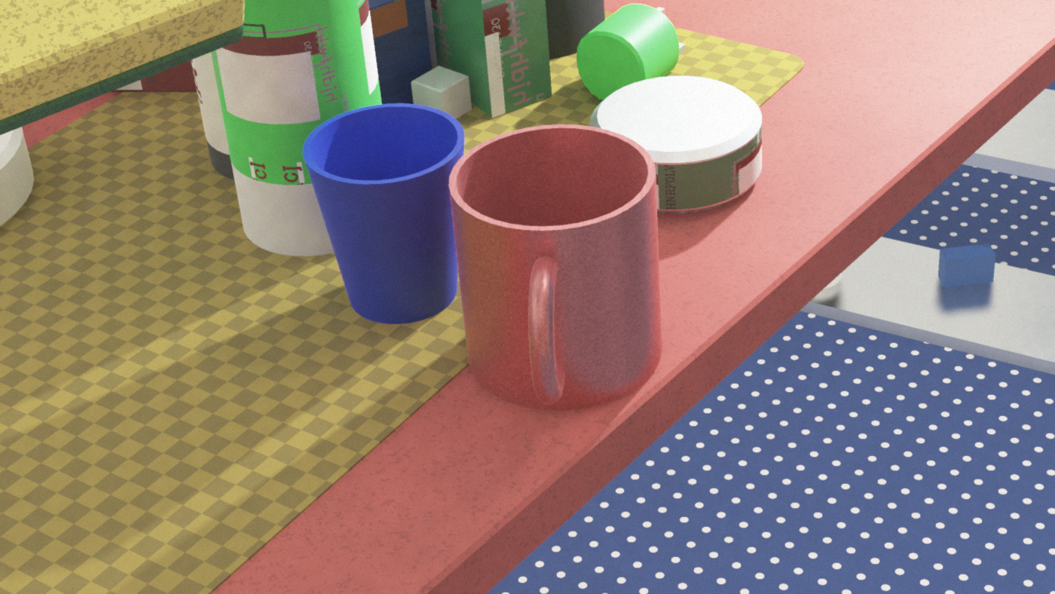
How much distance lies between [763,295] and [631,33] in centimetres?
19.9

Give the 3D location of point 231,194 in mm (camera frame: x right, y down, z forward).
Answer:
(-151, -53, 949)

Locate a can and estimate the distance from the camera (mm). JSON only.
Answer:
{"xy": [689, 138], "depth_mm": 893}

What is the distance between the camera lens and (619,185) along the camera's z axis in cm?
80.1

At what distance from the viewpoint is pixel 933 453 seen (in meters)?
2.030

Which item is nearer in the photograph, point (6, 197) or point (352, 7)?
point (352, 7)

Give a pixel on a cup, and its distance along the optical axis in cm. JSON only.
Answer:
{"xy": [392, 216], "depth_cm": 80.0}

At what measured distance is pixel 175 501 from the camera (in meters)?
0.749

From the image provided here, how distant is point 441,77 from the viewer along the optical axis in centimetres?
99.2

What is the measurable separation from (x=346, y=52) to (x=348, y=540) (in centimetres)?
24.2

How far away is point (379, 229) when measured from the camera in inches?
31.68

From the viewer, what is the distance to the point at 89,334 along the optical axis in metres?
0.853

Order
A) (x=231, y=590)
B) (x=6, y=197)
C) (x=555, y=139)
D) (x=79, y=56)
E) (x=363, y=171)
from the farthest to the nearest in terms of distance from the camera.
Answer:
1. (x=6, y=197)
2. (x=363, y=171)
3. (x=555, y=139)
4. (x=231, y=590)
5. (x=79, y=56)

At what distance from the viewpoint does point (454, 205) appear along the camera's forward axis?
2.488 ft

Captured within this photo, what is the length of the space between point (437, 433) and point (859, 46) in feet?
1.301

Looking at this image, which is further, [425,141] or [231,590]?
[425,141]

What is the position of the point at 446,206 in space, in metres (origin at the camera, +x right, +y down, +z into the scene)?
(-0.036, -0.040, 0.813)

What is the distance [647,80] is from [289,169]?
0.642 feet

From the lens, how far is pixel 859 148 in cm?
94.4
